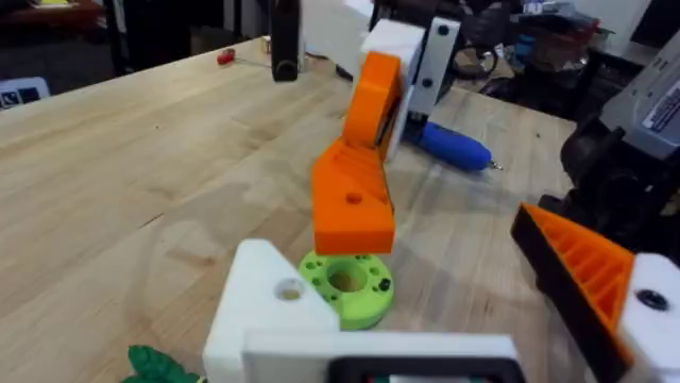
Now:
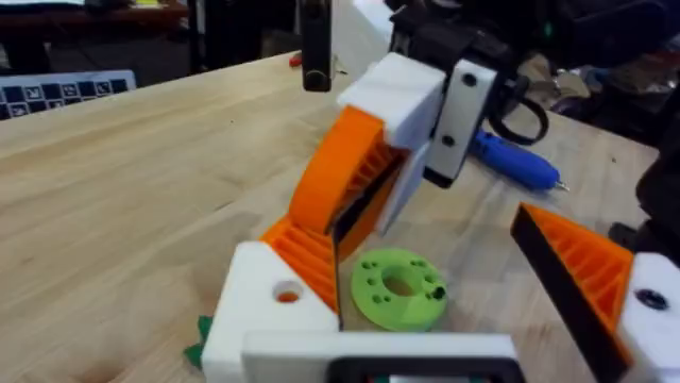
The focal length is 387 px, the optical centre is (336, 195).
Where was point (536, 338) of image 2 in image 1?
[480, 314]
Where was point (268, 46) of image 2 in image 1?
[197, 43]
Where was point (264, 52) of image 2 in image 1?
[193, 50]
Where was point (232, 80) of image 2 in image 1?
[155, 82]
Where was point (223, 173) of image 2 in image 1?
[151, 184]
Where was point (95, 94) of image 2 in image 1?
[2, 105]
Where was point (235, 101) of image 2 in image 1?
[159, 105]
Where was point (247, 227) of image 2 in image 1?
[181, 239]
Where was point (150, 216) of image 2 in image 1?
[68, 239]
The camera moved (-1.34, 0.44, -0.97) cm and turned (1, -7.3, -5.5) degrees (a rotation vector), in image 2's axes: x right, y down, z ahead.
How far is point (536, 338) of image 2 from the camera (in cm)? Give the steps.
In image 1: (480, 314)
Lens distortion: small
Without the rotation = (480, 314) rotated by (-1, 7.3, 5.5) degrees = (527, 345)
Disparity in x = 527 − 536 = -9 px, too small to triangulate
Estimated depth ≈ 36.2 cm
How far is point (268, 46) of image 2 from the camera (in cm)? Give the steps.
In image 1: (197, 43)
Lens distortion: small
Without the rotation = (197, 43) rotated by (-1, 7.3, 5.5) degrees = (265, 46)
Disparity in x = 265 − 268 = -3 px, too small to triangulate
Estimated depth ≈ 236.0 cm
